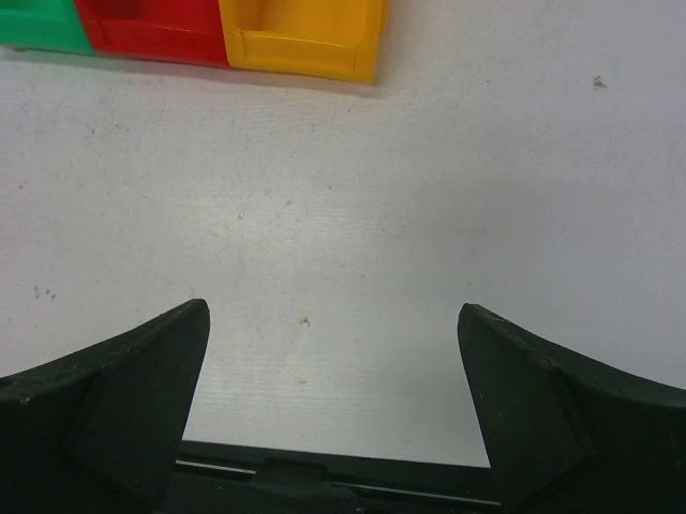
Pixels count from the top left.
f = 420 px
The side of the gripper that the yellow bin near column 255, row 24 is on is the left.
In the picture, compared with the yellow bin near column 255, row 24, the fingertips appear lower.
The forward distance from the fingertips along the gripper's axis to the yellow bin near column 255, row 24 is 29.5 centimetres.
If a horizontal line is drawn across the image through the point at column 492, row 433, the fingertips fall above it.
